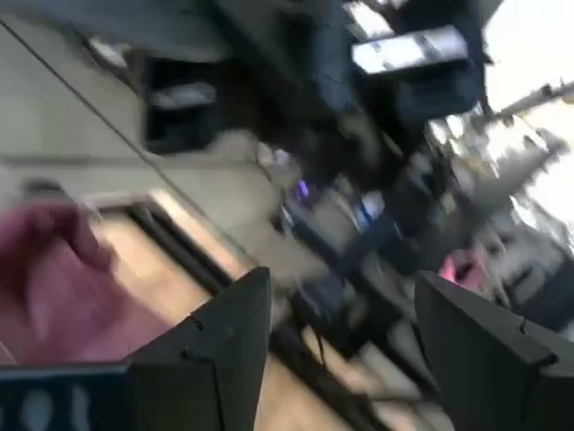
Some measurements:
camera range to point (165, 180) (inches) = 117.8
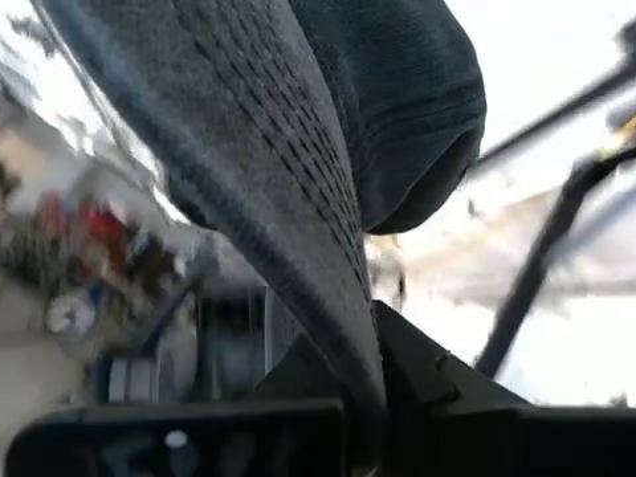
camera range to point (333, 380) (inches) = 2.6
